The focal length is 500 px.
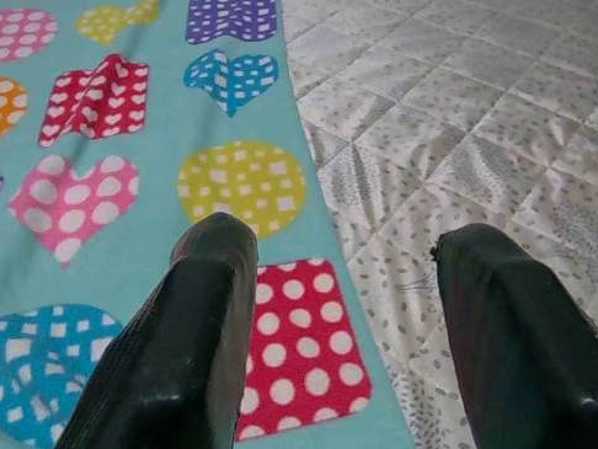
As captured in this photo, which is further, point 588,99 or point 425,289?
point 588,99

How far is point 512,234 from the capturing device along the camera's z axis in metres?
0.49

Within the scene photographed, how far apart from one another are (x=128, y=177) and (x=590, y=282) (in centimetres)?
46.6

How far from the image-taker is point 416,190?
530 millimetres

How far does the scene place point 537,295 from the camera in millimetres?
69

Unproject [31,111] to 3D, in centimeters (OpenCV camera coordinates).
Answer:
(-32.0, -13.6, 60.1)

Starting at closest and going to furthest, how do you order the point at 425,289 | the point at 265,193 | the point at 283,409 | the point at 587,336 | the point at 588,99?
the point at 587,336, the point at 283,409, the point at 425,289, the point at 265,193, the point at 588,99

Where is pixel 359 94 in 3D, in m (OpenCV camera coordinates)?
(0.078, -0.166, 0.633)

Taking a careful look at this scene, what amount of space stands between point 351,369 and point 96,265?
0.25 meters

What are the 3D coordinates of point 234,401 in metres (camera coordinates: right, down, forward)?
(-0.010, 0.027, 0.076)

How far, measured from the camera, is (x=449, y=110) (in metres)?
0.61

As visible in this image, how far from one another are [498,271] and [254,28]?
0.71 meters

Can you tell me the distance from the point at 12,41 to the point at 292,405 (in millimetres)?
632

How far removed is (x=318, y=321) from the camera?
427 millimetres

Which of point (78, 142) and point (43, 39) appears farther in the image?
point (43, 39)

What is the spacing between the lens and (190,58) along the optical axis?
66.9 cm

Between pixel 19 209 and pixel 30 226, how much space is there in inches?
0.81

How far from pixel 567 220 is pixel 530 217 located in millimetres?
37

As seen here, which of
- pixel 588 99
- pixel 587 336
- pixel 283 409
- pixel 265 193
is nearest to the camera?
pixel 587 336

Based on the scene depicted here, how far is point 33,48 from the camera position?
0.68 m

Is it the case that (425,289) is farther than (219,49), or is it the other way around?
(219,49)

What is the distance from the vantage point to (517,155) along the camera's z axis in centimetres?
56.2

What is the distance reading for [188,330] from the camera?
0.207ft
